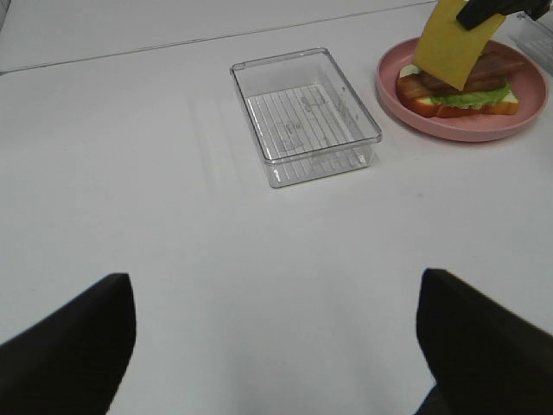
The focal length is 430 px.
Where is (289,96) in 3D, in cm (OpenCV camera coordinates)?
(1.9, -12.7, 58.7)

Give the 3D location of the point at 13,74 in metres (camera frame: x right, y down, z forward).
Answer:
(-0.391, -0.170, 0.642)

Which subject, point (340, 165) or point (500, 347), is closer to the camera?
point (500, 347)

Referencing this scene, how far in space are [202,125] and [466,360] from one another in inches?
19.32

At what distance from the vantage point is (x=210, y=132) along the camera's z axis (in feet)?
1.780

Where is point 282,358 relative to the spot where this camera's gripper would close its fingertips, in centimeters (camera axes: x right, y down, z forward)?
(0.7, 10.8, 23.2)

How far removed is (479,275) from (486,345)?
1.139 ft

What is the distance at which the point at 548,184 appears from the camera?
0.468 m

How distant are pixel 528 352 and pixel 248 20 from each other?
2.398 feet

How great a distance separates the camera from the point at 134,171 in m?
0.502

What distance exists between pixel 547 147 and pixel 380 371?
0.346 m

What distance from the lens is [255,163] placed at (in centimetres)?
50.4

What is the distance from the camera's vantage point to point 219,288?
39.8cm

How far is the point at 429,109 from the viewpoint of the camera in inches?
20.90

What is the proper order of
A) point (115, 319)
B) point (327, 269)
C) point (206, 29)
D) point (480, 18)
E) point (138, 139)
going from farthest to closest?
point (206, 29), point (138, 139), point (480, 18), point (327, 269), point (115, 319)

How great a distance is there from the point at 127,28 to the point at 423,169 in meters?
0.540

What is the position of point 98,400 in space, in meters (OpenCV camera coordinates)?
(-0.040, 0.048, 0.098)

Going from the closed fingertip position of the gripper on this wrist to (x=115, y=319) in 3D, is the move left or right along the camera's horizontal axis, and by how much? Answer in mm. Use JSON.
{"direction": "left", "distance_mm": 39}

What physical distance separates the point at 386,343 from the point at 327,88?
1.150 ft

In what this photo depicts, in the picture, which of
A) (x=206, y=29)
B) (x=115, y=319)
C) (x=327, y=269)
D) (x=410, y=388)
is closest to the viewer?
(x=115, y=319)

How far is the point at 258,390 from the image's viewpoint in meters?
0.337

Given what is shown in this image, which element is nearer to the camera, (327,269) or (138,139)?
(327,269)

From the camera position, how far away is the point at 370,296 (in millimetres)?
387

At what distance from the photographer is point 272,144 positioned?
0.525 m

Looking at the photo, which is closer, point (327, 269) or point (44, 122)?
point (327, 269)

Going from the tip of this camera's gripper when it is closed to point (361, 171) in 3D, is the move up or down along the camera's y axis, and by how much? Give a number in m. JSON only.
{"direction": "up", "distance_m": 0.051}

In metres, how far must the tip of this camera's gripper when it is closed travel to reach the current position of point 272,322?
0.267
